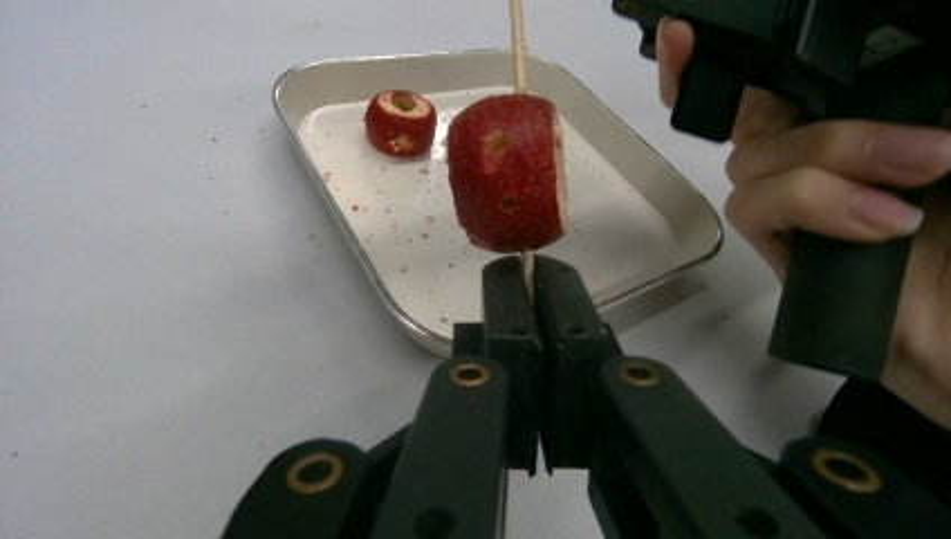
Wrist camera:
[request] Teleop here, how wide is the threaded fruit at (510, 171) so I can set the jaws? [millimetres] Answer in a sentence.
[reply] To fit around the threaded fruit at (510, 171), the fingers should spread 20 millimetres.
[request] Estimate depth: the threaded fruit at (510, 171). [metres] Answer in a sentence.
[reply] From the viewpoint of this photo, the threaded fruit at (510, 171) is 0.081 metres away.
